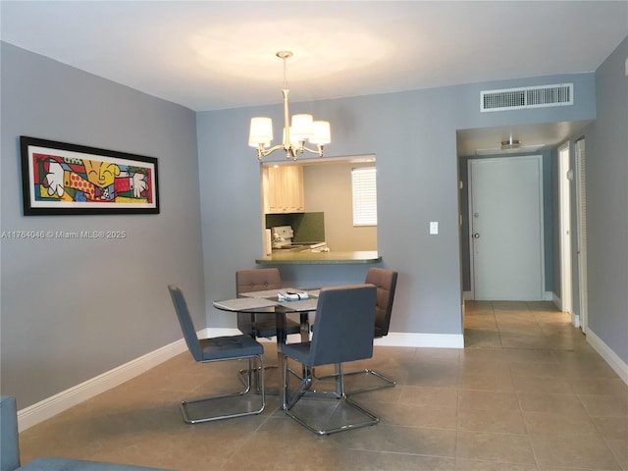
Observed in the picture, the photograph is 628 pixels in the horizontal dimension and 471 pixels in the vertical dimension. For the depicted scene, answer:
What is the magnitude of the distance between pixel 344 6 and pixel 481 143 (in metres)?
3.42

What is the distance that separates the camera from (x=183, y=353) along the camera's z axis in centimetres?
473

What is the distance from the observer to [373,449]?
2.69m

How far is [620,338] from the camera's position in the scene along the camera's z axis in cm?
366

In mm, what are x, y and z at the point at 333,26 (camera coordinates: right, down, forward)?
(115, -1262, 2977)

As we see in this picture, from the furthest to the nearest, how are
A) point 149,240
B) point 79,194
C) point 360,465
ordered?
1. point 149,240
2. point 79,194
3. point 360,465

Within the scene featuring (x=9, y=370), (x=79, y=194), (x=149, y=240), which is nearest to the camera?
(x=9, y=370)

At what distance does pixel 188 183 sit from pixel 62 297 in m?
1.90

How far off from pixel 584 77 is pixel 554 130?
27.1 inches

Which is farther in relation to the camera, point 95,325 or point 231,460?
point 95,325

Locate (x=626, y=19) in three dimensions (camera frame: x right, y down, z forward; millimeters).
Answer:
(1913, -1324, 3023)

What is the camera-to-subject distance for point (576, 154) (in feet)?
16.7

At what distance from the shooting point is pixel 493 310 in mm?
6297

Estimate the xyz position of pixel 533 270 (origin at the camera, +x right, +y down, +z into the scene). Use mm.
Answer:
(3044, 483, 6855)

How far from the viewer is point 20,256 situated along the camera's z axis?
10.2ft

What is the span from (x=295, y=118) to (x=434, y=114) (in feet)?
5.85

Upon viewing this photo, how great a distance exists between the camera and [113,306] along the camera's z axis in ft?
12.8

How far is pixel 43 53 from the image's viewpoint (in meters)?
3.27

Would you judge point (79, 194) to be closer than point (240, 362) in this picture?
Yes

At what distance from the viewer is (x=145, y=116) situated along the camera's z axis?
170 inches

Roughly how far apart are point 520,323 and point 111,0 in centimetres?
501

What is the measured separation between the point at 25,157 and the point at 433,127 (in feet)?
10.9

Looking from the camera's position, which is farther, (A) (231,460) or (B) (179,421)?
(B) (179,421)
